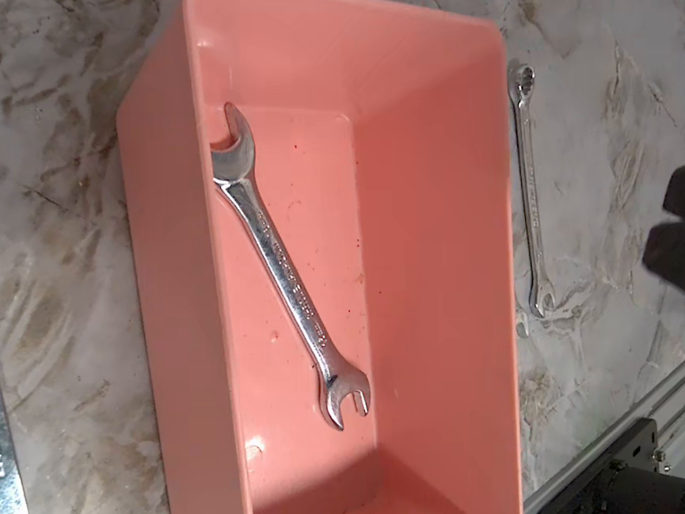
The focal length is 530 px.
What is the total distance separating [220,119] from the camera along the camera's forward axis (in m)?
0.249

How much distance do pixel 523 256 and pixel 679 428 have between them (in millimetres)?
352

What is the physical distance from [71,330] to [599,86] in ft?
1.543

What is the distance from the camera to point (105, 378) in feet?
0.684

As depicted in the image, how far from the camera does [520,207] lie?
0.436 meters

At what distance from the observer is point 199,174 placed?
155 mm

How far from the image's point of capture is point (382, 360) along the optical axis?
310 millimetres

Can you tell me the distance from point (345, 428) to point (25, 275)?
18.5 cm

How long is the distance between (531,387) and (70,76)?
0.381 metres

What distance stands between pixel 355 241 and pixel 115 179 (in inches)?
5.43

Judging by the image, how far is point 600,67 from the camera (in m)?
0.521

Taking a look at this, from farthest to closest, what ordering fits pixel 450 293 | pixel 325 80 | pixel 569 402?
pixel 569 402
pixel 450 293
pixel 325 80

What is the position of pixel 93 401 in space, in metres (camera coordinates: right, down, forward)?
(-0.105, 0.057, 0.204)

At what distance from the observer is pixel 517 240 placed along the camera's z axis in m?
0.432

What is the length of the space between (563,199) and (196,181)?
1.255 feet

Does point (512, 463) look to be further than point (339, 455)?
No

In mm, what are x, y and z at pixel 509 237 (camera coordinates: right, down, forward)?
(70, -5, 261)

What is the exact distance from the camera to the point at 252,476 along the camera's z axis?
25.1cm

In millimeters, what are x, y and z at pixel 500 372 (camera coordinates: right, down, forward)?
(71, 53, 266)

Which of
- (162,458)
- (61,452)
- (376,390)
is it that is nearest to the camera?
(61,452)

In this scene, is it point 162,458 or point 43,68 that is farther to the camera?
point 162,458

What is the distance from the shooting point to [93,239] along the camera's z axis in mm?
210

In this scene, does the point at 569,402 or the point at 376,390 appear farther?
the point at 569,402
